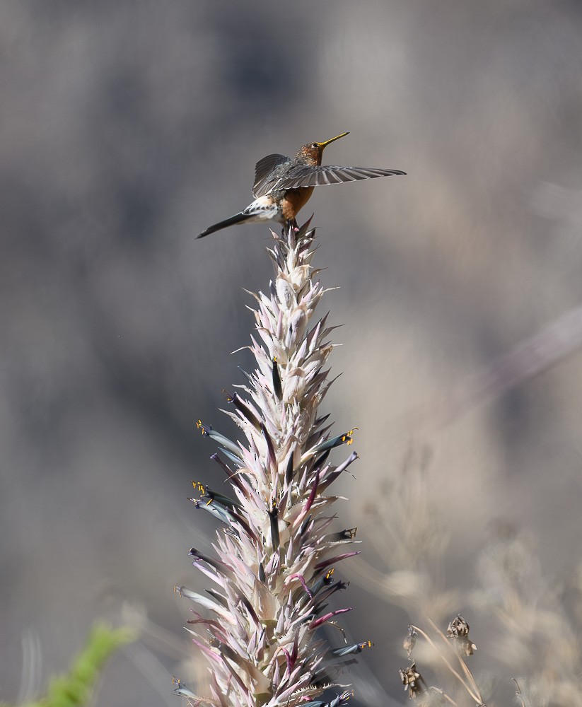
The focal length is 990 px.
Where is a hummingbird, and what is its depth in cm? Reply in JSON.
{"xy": [293, 184], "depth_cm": 85.4}
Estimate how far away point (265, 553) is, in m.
0.67
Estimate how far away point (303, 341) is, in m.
0.72
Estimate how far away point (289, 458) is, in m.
0.68
